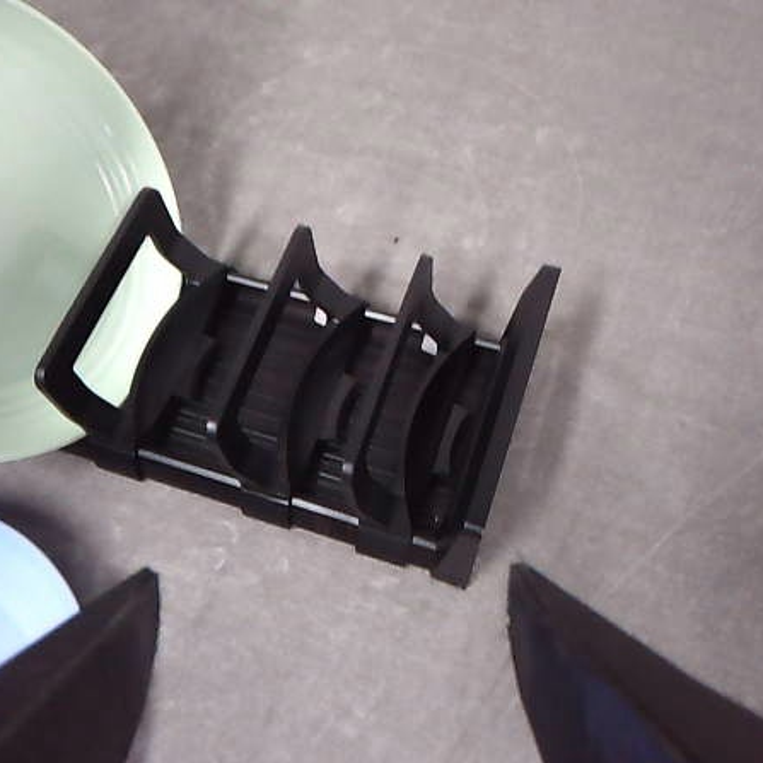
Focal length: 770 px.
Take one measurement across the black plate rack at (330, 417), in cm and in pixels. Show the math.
True size ≈ 18.3 cm
Edges: (75, 300), (512, 428)
Size in pixels = √((512 - 75)² + (428 - 300)²) = 455 px
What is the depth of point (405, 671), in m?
0.322
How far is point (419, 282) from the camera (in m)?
0.320
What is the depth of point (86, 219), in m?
0.380
